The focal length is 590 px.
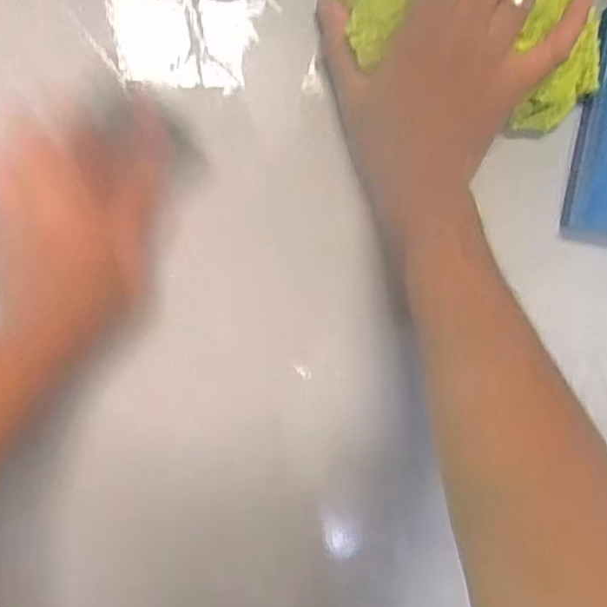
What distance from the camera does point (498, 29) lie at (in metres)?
0.347

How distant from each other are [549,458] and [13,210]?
0.306 m

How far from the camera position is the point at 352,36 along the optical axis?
14.26 inches

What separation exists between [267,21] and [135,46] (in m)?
0.084

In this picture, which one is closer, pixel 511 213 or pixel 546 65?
pixel 546 65

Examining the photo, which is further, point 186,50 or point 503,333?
point 186,50

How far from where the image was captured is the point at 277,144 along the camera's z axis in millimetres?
395

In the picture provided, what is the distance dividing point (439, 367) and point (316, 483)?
167 millimetres

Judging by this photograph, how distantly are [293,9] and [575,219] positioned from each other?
0.227m

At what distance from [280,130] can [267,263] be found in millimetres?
86

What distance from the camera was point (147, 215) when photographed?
1.231ft

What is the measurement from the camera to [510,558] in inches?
9.99

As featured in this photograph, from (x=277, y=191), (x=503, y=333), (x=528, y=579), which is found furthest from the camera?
(x=277, y=191)

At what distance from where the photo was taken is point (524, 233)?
431 millimetres

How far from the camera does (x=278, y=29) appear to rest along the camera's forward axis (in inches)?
15.32

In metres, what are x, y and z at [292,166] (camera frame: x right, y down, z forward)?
(-0.009, -0.088, 0.396)

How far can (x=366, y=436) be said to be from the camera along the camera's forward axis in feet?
1.369

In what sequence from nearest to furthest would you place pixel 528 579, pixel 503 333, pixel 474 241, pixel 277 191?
pixel 528 579 < pixel 503 333 < pixel 474 241 < pixel 277 191

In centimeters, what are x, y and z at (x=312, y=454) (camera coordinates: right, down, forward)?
(0.6, 11.0, 42.6)

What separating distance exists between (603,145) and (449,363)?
0.196m

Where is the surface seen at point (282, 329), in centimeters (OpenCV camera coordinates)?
(-1.5, 1.9, 41.1)

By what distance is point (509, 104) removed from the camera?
36.9 cm

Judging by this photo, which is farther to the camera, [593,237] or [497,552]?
[593,237]
